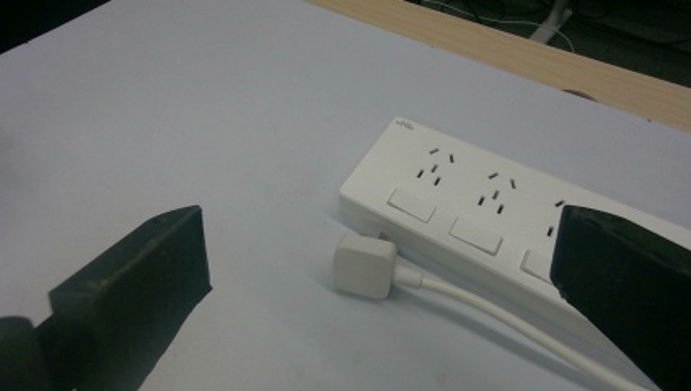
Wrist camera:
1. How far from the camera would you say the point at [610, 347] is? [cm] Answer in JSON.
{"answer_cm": 19.2}
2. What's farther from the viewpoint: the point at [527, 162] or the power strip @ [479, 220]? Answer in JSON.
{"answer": "point at [527, 162]"}
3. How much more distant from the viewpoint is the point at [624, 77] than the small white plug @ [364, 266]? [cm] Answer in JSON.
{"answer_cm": 15.9}
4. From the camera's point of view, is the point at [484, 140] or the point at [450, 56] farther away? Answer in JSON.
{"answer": "point at [450, 56]"}
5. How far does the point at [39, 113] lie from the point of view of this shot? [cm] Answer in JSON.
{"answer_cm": 35.0}
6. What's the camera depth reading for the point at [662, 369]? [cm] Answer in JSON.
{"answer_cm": 6.6}
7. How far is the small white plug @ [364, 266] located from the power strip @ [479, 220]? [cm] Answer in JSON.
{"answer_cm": 8.0}
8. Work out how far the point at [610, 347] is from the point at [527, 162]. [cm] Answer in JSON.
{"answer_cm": 14.0}
